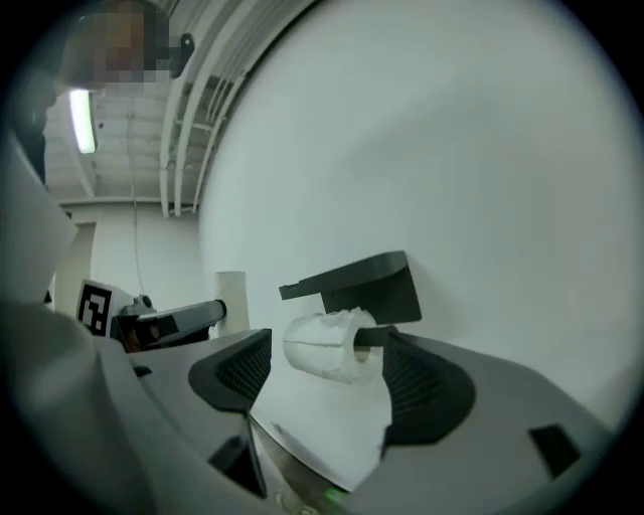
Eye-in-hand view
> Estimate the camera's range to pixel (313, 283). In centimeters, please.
Somewhere near 17.6 centimeters.
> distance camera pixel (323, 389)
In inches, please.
I'd say 12.0 inches.
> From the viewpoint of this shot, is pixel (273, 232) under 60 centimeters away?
yes
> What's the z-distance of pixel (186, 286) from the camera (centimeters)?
About 148.8 centimeters.
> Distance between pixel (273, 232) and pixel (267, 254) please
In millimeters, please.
That's roughly 72 millimeters.
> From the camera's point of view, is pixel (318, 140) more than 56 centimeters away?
no
